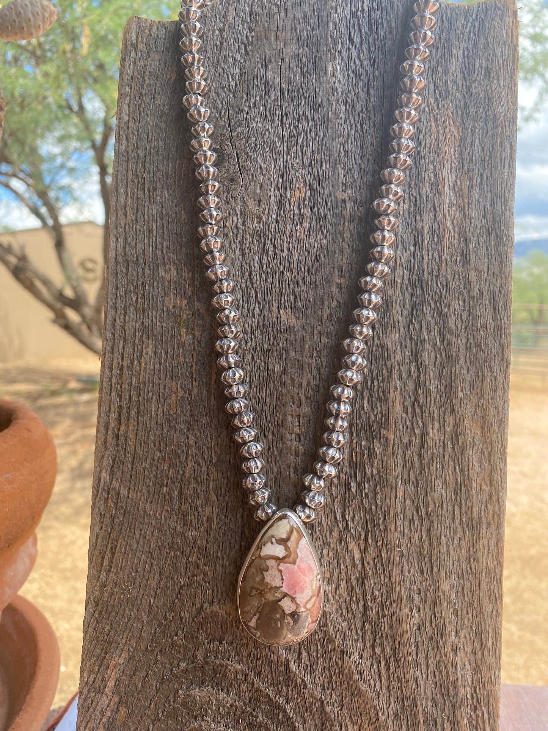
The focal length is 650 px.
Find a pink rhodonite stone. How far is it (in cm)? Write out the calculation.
Location: (280, 584)
Edge pixels: (276, 644), (288, 511)
Apparent size = sqrt((288 - 276)^2 + (644 - 511)^2) = 134 px
Actual size ≈ 4.5 cm
Depth = focal length * actual size / apparent size = 650 * 4.5 / 134 = 21.8 cm
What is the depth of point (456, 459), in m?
0.229
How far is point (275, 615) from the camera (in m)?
0.218
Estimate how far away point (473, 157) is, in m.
0.227
